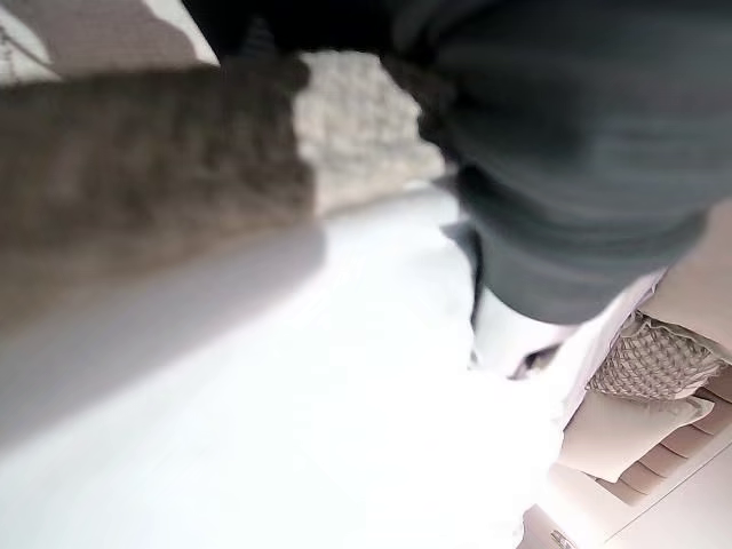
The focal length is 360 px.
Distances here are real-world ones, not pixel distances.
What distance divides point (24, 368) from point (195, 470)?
0.233 ft

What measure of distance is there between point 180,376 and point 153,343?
1.7 cm

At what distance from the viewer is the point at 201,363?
140 millimetres

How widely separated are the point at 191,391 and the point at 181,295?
0.040 meters

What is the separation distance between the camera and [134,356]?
12.7 centimetres

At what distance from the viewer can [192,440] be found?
5.75 inches

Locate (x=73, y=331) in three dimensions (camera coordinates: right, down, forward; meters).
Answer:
(-0.097, 0.012, 0.116)

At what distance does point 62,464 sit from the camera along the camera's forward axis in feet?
0.411

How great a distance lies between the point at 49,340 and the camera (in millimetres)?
114

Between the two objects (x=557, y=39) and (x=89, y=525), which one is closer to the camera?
(x=557, y=39)

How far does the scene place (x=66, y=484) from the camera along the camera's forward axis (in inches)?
5.04

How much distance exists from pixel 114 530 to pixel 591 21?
0.768 ft

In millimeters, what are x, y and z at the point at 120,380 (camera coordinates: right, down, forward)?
(-90, 30, 128)

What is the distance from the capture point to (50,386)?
0.117 m

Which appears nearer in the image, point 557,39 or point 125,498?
point 557,39

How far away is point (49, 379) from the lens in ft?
0.382

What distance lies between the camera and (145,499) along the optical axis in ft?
0.467

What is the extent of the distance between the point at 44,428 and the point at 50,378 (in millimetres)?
19

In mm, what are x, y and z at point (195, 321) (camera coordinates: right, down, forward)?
(-67, 10, 134)
